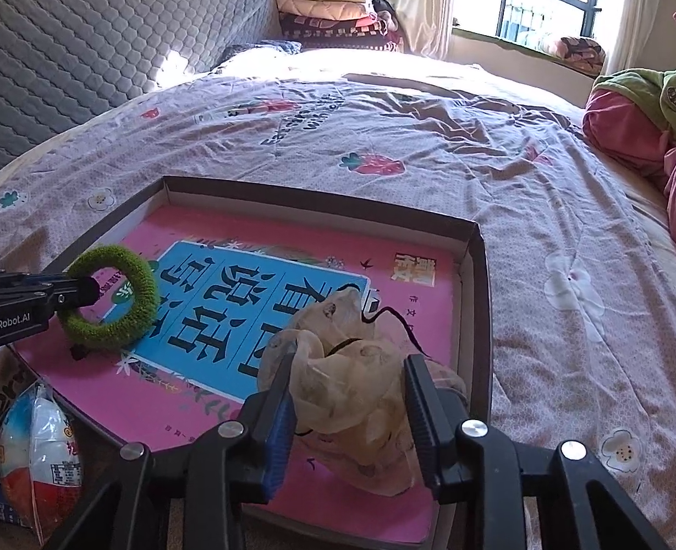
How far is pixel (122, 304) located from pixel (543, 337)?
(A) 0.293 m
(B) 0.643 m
A
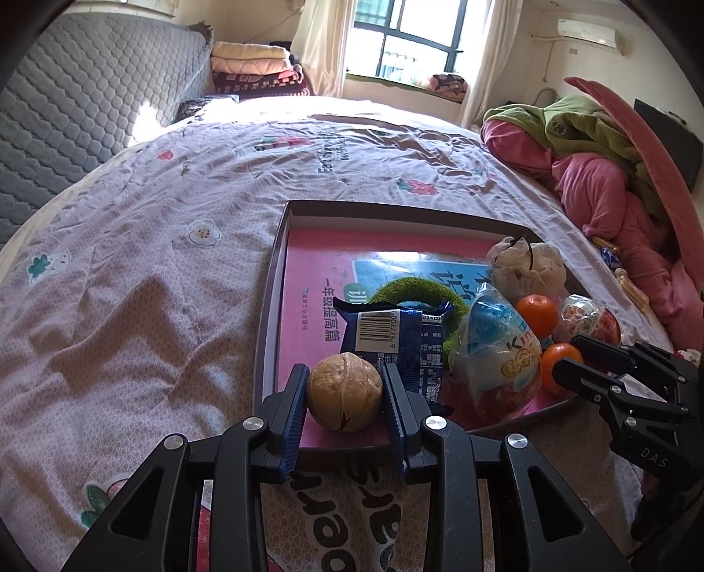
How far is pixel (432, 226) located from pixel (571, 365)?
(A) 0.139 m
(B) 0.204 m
B
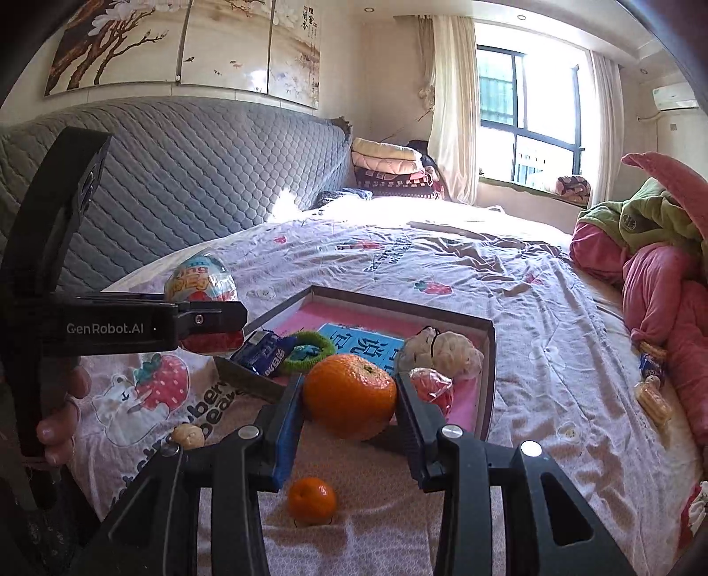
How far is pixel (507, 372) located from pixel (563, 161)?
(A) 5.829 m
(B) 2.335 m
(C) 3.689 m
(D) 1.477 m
C
